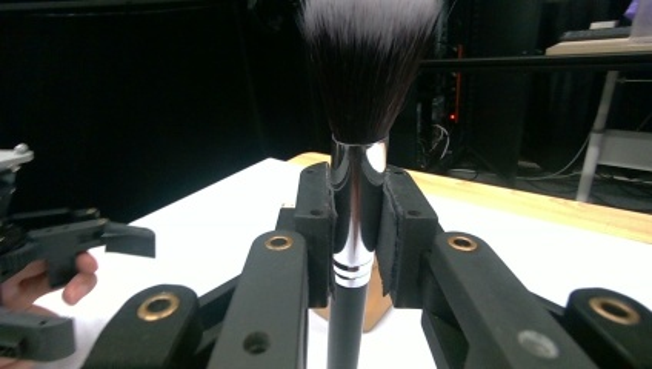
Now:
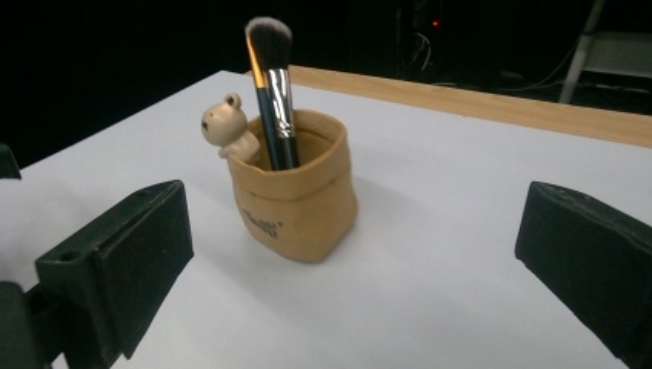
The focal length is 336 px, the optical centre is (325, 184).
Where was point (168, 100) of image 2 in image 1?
[224, 182]
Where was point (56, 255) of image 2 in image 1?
on the gripper
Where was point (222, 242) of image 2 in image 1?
hidden
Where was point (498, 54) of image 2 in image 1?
[514, 146]
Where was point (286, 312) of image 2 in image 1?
out of view
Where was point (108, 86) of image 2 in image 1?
[159, 163]
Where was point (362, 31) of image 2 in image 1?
hidden
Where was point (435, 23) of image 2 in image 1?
[453, 117]
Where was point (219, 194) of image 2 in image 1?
hidden
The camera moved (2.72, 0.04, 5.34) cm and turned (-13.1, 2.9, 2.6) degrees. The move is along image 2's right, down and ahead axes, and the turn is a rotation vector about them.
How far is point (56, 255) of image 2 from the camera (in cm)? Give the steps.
Match in image 1: it moves with the camera, so can't triangulate
Estimated depth ≈ 5.5 cm
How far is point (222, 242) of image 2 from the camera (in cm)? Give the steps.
Match in image 1: hidden, so can't triangulate
Estimated depth ≈ 24.9 cm
